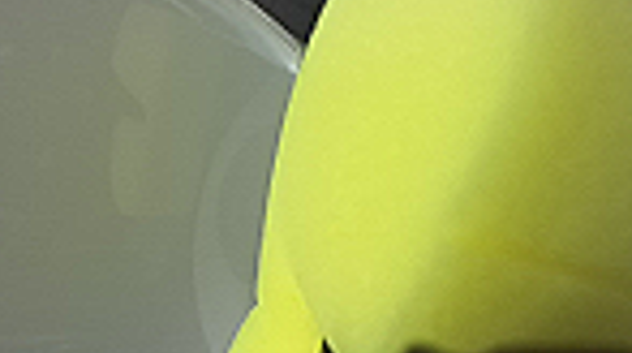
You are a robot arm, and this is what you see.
Q1. Give me the range from the camera to the surface at x=204, y=131. Measure in centimetres. Number only.
A1. 27.1

Q2. Tell me the distance from the viewpoint to the surface at x=101, y=126. Measure in centimetres. Number only.
A2. 23.8

Q3. depth of the surface at x=122, y=277
Measure in centimetres. Number only.
A3. 27.0

Q4. i need the depth for the surface at x=169, y=53
Measure in centimetres. Number only.
A4. 24.5

Q5. Along the viewing direction, how far away is the surface at x=118, y=135? Measure in centimetres. Number only.
A5. 24.4

Q6. Please report the distance between the lens and the surface at x=105, y=226. Measure in centimetres. Number only.
A6. 25.5

Q7. Please report the distance between the lens and the surface at x=144, y=114. Measure in centimetres. Number only.
A7. 24.9

